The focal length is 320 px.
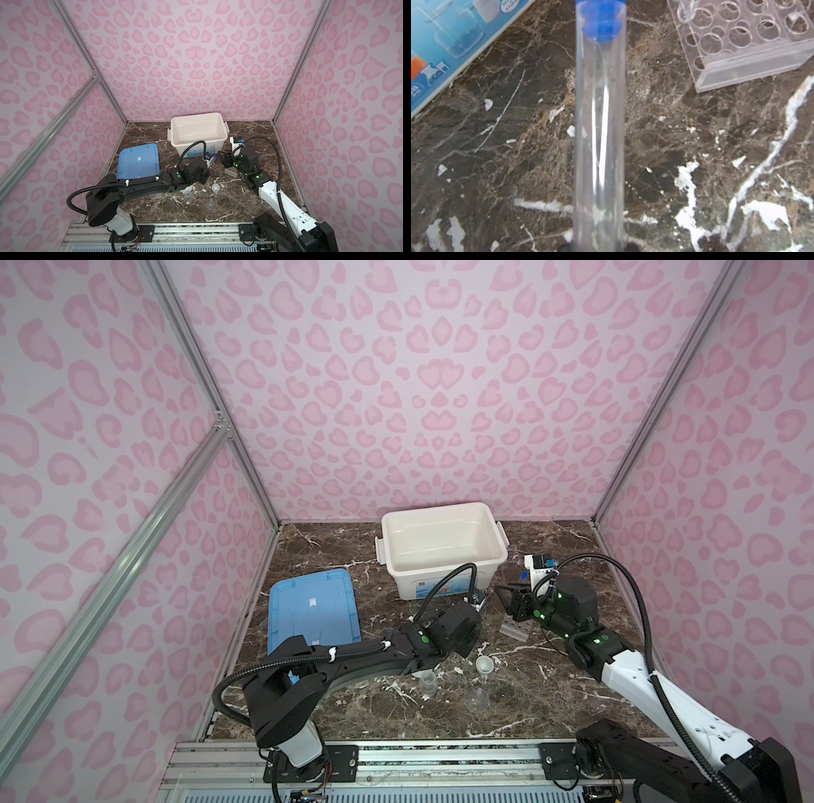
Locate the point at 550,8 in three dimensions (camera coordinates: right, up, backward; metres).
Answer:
(-0.051, 0.091, -0.252)

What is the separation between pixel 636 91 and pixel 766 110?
0.091m

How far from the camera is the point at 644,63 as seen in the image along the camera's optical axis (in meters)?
0.239

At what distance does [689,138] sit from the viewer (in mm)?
226

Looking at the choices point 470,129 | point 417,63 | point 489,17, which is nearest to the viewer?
point 417,63

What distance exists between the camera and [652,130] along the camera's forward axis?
0.227 meters

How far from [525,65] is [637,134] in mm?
98

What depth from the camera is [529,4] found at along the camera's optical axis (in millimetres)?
240

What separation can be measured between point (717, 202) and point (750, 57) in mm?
88

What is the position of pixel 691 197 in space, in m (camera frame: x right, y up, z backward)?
(0.050, -0.041, -0.217)

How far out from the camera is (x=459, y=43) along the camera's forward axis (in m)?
0.206

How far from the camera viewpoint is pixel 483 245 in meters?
0.213

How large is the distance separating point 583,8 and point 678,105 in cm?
15.3

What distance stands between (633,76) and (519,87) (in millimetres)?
86

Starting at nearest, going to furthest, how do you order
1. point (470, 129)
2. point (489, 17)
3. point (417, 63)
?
point (417, 63), point (489, 17), point (470, 129)

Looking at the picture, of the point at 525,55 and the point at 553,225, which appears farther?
the point at 525,55

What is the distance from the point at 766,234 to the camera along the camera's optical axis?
21.1 centimetres

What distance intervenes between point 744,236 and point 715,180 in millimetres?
34

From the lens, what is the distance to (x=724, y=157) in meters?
0.222

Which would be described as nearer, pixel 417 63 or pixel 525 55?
pixel 417 63

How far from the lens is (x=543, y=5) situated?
25.3cm

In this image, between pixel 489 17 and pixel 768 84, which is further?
pixel 768 84

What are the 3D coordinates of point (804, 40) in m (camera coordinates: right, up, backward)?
(0.120, 0.051, -0.202)
